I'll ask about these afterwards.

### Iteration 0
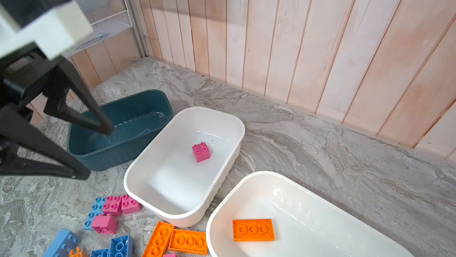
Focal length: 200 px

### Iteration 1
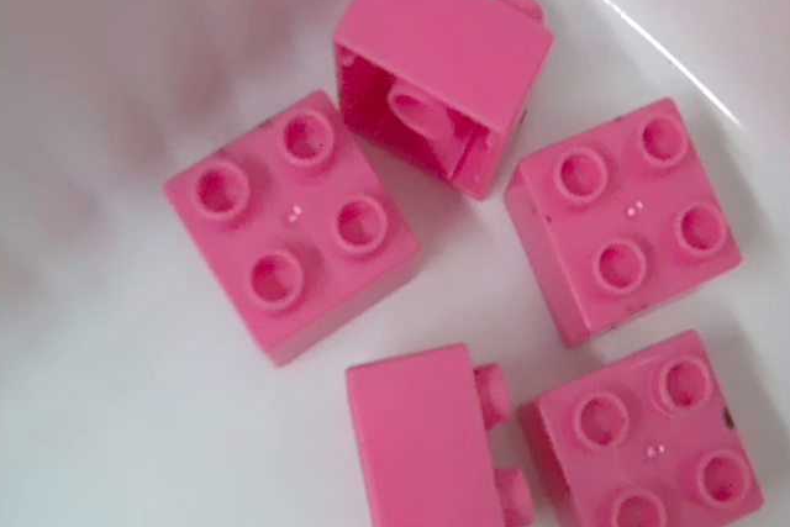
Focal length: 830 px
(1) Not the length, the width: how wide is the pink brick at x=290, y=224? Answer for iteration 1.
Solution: Best guess: 3.2 centimetres.
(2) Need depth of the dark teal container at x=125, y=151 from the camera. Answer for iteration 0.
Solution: Maybe 45.4 centimetres.
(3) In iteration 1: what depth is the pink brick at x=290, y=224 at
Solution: About 13.8 centimetres from the camera.
